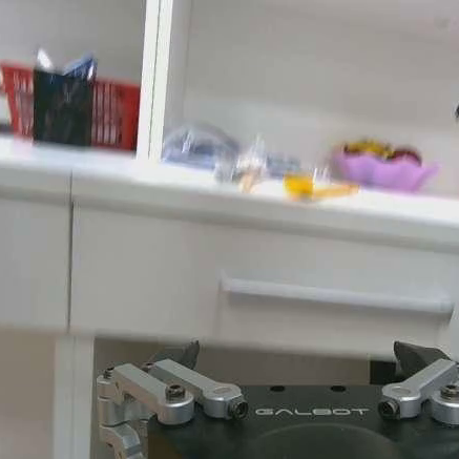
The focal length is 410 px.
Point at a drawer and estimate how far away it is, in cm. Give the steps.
Pixel: (171, 278)
Edge pixels: (311, 351), (325, 237)
Apparent size = √((325 − 311)² + (351 − 237)²) = 115 px
True size ≈ 11.6 cm
Distance = focal length × true size ÷ apparent size = 410 × 11.6 ÷ 115 = 41.4 cm
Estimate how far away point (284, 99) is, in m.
0.83
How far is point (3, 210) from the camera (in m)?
0.34
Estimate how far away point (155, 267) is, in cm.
37.3
